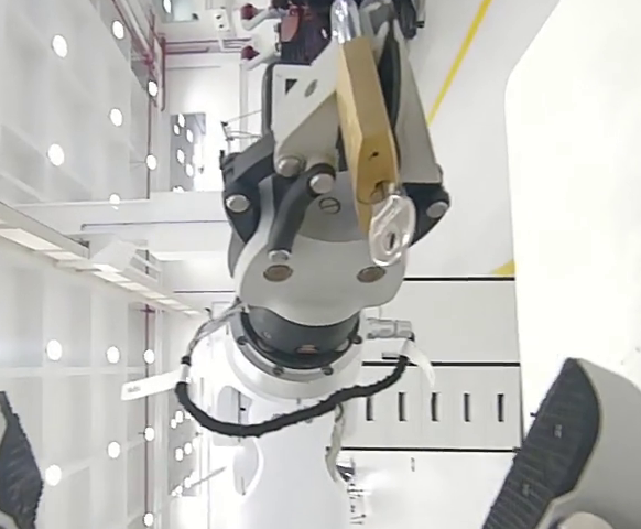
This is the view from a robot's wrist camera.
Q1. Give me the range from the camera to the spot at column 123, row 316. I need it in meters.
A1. 6.02 m

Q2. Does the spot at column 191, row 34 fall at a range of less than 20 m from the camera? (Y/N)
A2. Y

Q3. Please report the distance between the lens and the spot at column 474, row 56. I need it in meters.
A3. 3.35 m

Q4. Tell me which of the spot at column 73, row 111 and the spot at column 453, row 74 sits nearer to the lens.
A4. the spot at column 453, row 74

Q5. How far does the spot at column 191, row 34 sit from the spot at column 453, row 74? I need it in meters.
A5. 4.20 m

